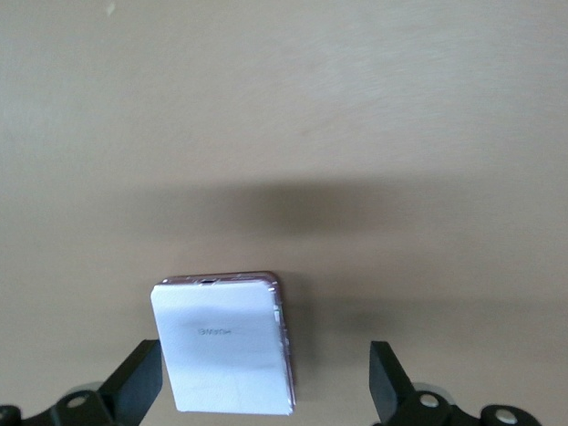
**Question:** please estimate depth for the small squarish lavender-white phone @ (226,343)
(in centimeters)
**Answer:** 19.9

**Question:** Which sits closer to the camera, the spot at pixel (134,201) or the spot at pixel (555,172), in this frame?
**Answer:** spot at pixel (555,172)

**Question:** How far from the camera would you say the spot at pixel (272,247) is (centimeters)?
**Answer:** 20.0

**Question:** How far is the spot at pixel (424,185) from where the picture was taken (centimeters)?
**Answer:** 17.9

